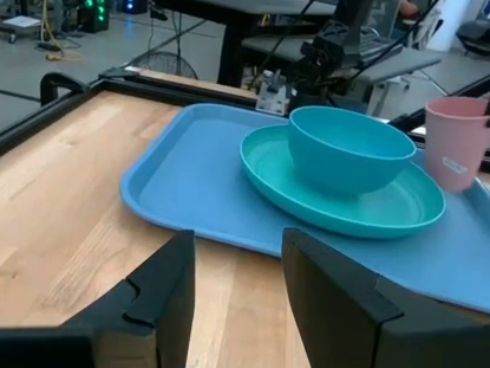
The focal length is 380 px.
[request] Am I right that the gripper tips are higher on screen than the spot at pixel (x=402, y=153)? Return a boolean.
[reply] false
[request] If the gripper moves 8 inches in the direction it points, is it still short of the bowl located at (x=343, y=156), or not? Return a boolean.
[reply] true
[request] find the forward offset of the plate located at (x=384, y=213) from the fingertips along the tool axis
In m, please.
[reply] about 0.318 metres
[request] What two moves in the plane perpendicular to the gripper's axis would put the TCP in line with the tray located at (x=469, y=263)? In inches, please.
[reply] 10.9 inches right, 6.7 inches down
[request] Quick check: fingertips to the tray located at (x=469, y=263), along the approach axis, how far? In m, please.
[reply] about 0.254 metres
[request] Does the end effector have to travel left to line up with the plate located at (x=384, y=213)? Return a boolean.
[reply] false
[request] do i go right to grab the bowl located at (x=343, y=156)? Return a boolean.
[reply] true
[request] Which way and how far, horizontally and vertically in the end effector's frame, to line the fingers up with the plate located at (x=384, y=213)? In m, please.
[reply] 0.209 metres right, 0.143 metres down
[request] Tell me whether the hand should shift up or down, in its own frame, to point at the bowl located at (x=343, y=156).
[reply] down
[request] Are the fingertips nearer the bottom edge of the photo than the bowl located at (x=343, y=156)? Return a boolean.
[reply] true
